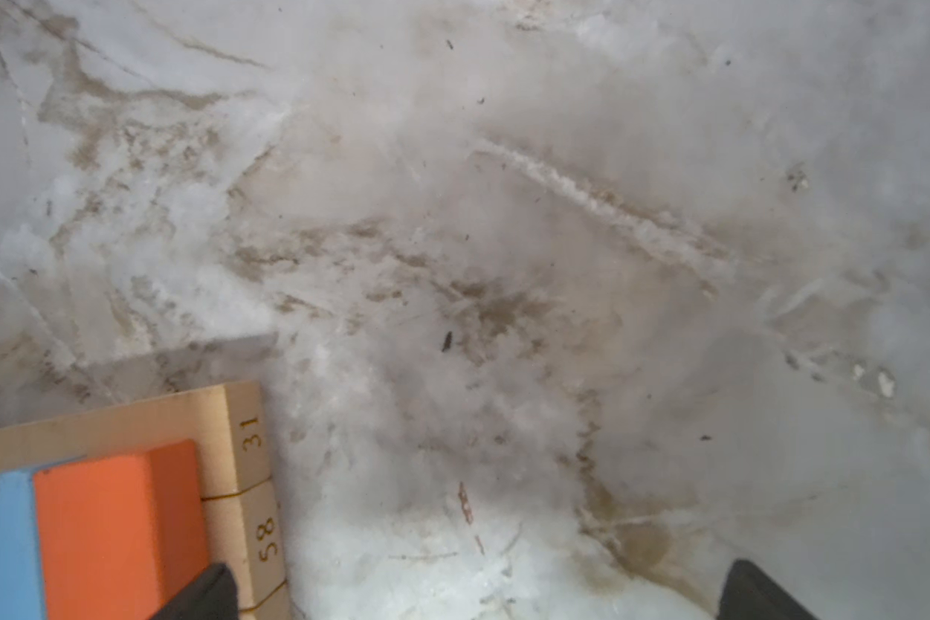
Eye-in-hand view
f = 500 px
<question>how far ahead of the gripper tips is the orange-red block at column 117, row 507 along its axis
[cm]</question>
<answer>1.7 cm</answer>
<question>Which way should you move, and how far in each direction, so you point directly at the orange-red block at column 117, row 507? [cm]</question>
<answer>left 7.6 cm, up 0.3 cm</answer>
